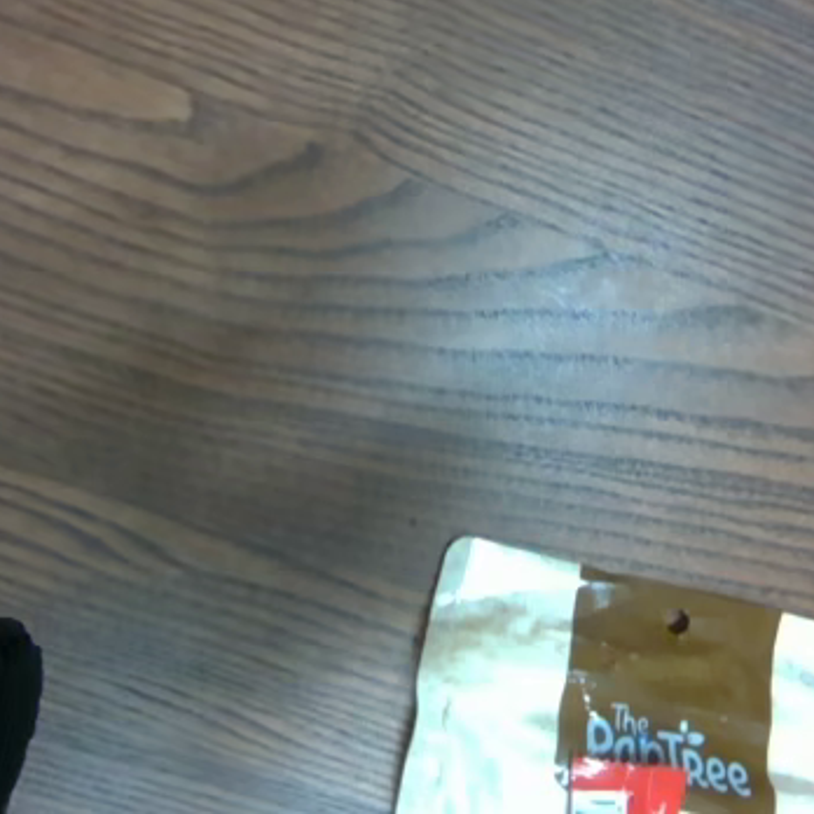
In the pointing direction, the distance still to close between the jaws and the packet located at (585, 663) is 11.2 cm.
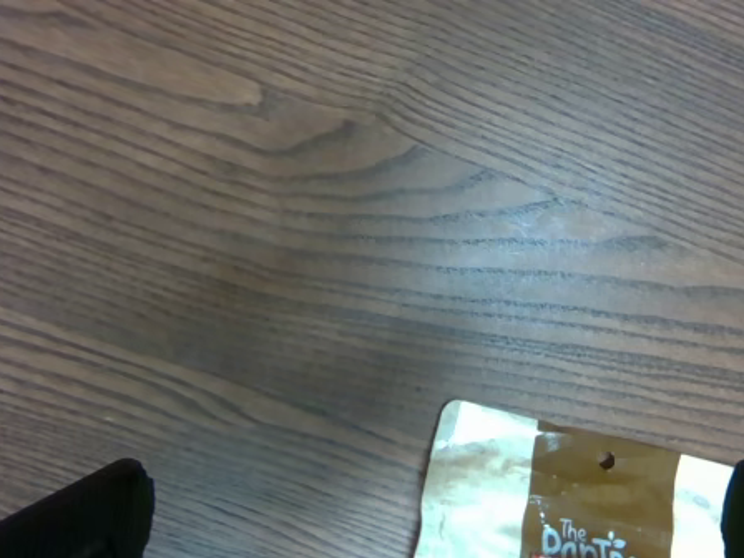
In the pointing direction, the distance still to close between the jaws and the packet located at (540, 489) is 11.2 cm.
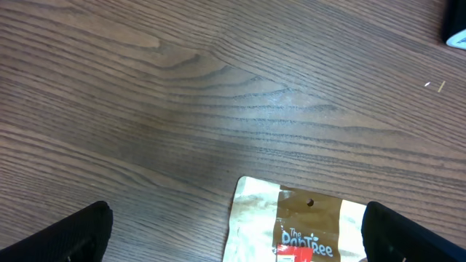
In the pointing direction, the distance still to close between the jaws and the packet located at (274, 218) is 11.1 cm.
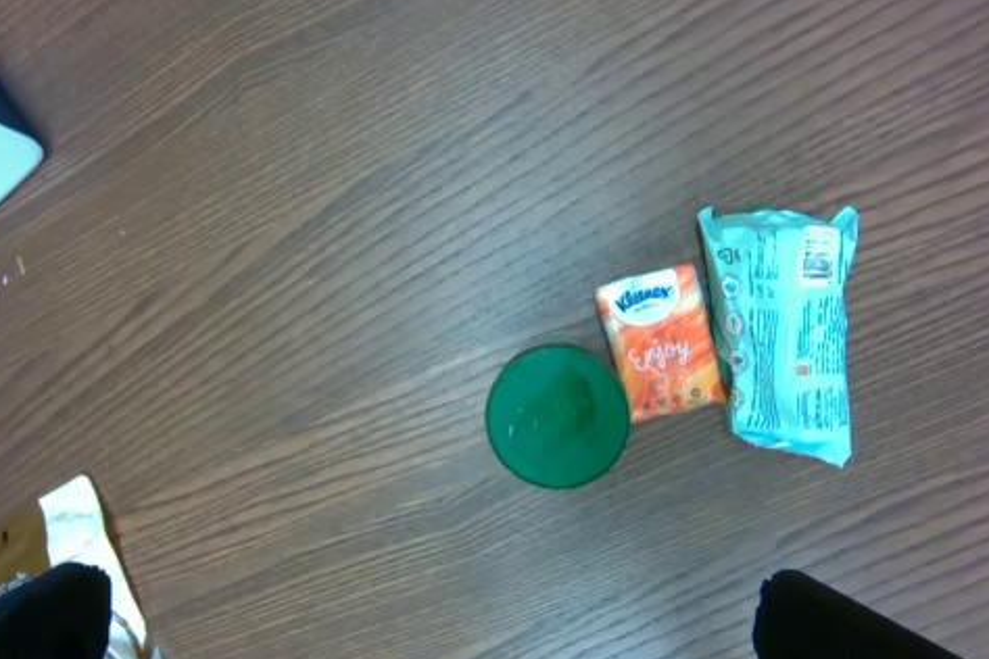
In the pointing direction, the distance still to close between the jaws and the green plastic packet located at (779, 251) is 26.3 cm.
